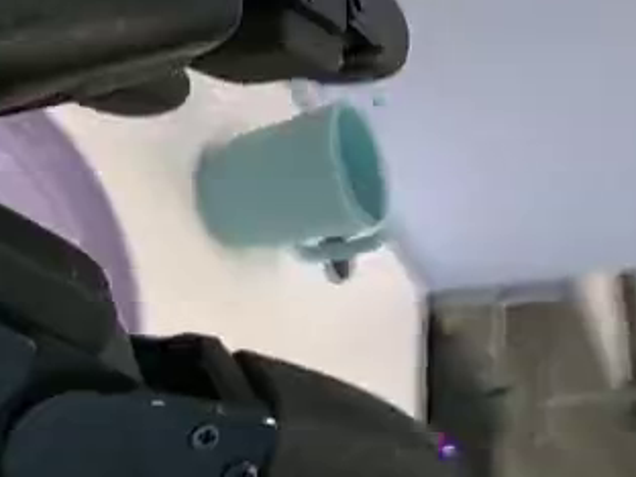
lens-to-pixel (443, 219) distance: 72.7 cm
distance camera to pixel (43, 149): 34.1 cm
pixel (526, 233) camera range: 72.2 cm
